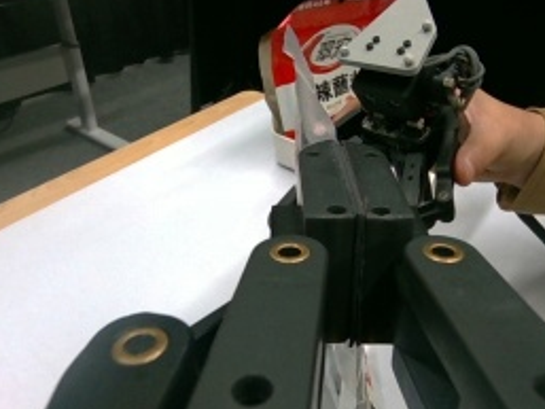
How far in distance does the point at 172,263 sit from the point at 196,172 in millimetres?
168

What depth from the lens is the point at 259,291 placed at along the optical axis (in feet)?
0.222

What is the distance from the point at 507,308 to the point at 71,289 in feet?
1.428

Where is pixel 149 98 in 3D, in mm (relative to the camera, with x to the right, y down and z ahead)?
(-622, -541, 2396)

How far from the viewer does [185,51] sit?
290.4 cm

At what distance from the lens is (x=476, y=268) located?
0.229 ft

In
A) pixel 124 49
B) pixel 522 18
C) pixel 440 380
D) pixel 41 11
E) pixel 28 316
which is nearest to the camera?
pixel 440 380

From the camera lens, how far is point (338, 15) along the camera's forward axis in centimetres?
49.7

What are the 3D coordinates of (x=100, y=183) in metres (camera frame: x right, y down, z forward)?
(-0.208, -0.026, 0.577)

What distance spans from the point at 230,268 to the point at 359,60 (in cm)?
25.1

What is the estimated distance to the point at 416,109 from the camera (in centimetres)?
28.0

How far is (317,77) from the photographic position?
0.547m

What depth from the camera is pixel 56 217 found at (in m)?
0.522

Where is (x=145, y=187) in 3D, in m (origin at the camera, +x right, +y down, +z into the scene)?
(-0.152, -0.020, 0.569)

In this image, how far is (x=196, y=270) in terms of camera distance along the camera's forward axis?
0.454 metres

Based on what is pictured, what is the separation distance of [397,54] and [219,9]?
1405 mm

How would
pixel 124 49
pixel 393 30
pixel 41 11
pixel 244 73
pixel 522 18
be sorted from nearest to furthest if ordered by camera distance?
pixel 393 30
pixel 522 18
pixel 244 73
pixel 41 11
pixel 124 49

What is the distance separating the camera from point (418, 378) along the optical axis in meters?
0.077

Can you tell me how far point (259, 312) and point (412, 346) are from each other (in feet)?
0.107

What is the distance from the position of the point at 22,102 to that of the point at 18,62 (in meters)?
0.641

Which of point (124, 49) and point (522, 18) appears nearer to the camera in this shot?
point (522, 18)

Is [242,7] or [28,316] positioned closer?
[28,316]
